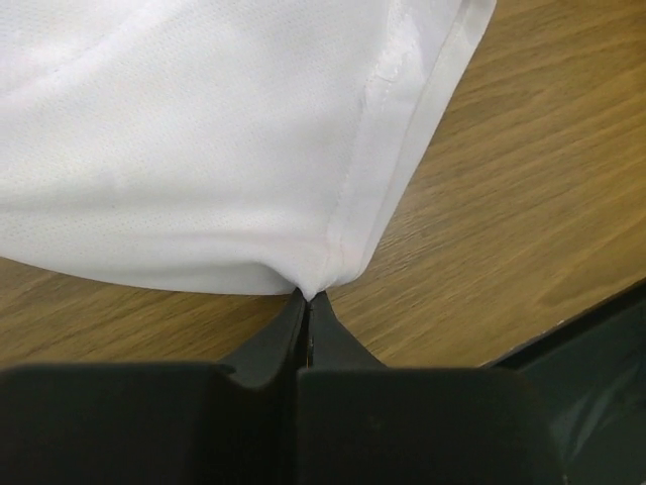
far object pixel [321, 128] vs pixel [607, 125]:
pixel [607, 125]
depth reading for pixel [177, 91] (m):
0.124
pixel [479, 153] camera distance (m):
0.163
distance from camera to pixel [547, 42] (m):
0.162
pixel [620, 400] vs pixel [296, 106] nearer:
pixel [296, 106]
